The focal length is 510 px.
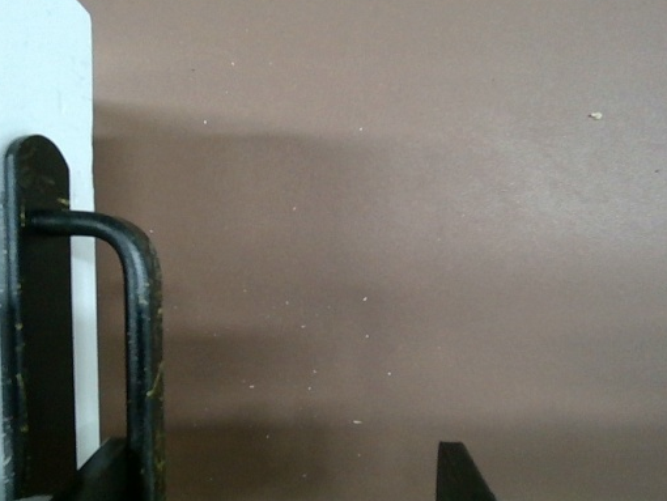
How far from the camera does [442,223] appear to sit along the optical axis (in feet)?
0.947

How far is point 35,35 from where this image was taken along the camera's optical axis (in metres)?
0.157

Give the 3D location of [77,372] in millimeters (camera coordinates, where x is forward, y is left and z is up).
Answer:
(160, 83, -40)

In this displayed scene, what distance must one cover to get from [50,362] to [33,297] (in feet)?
0.065

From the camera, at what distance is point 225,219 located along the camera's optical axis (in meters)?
0.290

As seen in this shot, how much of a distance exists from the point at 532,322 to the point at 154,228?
0.222m

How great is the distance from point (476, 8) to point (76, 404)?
0.281 m

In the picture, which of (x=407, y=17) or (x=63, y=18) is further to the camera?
(x=407, y=17)

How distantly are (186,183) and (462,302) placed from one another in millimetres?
171

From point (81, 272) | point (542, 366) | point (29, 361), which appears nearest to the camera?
point (29, 361)

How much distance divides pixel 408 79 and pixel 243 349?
180mm

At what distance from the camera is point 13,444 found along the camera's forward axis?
0.425ft

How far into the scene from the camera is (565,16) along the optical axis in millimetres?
292

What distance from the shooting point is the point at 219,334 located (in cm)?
28.7

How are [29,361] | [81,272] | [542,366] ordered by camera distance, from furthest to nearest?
[542,366] → [81,272] → [29,361]

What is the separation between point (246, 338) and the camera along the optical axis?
0.287 metres

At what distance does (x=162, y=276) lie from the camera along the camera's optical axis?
11.38 inches

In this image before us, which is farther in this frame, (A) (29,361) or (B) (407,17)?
(B) (407,17)

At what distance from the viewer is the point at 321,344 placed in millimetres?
287

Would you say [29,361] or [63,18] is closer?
[29,361]

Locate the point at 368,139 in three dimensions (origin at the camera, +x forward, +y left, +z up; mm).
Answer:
(291, -19, 62)

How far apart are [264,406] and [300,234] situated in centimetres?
10.0

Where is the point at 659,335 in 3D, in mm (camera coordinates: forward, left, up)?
(285, -183, -48)
